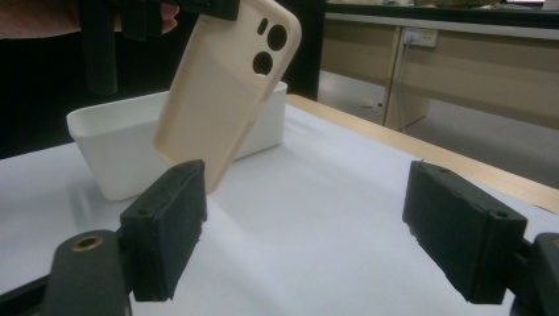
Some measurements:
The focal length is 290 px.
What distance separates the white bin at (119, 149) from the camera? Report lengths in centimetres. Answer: roughly 31.3 centimetres
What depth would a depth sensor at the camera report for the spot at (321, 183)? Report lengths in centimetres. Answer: roughly 37.1 centimetres
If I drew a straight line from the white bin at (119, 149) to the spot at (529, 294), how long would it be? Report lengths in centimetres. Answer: roughly 34.3 centimetres
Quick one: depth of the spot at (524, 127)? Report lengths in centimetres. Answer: roughly 203.6 centimetres
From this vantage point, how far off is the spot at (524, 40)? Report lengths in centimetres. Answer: roughly 123.9 centimetres
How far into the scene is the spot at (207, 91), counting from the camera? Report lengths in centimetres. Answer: roughly 23.2 centimetres
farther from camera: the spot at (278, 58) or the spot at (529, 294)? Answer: the spot at (278, 58)
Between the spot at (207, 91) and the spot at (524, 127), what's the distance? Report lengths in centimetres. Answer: roughly 256.2 centimetres
